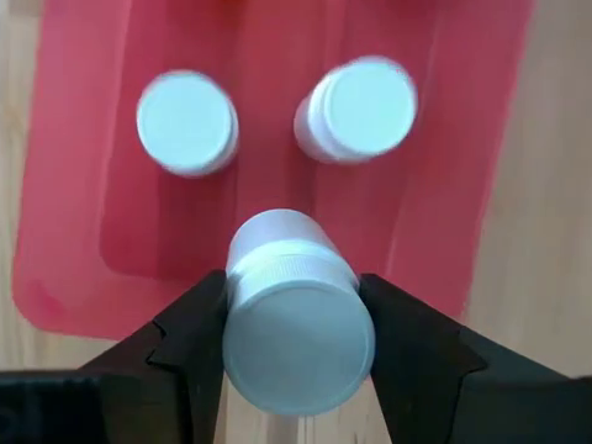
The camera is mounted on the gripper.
When you look at this picture and think about how far things are from the camera, which would you say is nearer, the spot at pixel (x=12, y=183) or the white pill bottle located at (x=296, y=339)? Tell me briefly. -> The white pill bottle located at (x=296, y=339) is closer to the camera.
Depth of the spot at pixel (x=154, y=305) from the viewer? Tell me briefly. -> It's roughly 218 millimetres from the lens.
Quick one: depth of the spot at pixel (x=456, y=258)? Tell me briefly. -> 235 millimetres or so.
